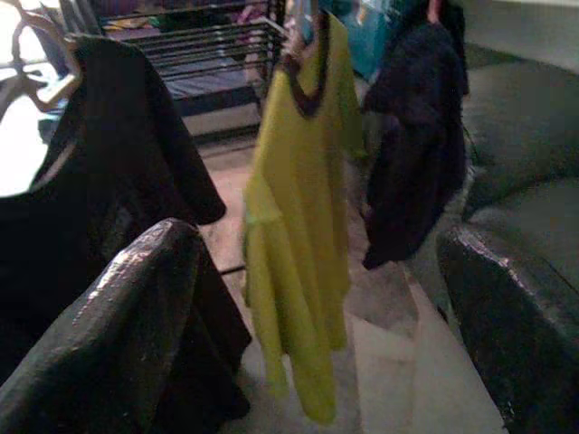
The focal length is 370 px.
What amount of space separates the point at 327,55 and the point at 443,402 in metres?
0.790

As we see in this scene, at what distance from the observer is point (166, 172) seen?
19.59 inches

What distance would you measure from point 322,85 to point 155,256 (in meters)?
0.388

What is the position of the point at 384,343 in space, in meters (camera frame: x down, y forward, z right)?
(0.332, 0.916, 0.243)

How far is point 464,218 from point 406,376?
42.5 cm

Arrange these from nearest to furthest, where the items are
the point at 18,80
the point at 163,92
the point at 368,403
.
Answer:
1. the point at 18,80
2. the point at 163,92
3. the point at 368,403

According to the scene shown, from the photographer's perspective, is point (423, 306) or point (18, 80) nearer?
point (18, 80)

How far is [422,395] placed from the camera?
0.832m

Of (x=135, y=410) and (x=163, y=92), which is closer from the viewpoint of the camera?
(x=135, y=410)

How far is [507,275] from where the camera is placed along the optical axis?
0.074 m

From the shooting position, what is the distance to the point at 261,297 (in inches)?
12.96

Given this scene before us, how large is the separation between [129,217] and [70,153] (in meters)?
0.112

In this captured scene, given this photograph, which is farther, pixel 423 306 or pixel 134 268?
pixel 423 306

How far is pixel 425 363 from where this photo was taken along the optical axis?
2.882 ft

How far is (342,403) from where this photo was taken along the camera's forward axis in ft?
2.711

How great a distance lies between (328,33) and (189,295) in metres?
0.414

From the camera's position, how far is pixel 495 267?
0.252 feet

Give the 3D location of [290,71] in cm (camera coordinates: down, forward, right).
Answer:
(-13.5, 35.2, 0.2)

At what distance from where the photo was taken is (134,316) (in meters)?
0.065

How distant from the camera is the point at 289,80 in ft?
1.152

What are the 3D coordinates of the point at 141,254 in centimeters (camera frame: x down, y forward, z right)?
(0.9, 7.5, -3.0)

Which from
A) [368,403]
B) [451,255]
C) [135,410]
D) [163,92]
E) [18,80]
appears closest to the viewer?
[135,410]
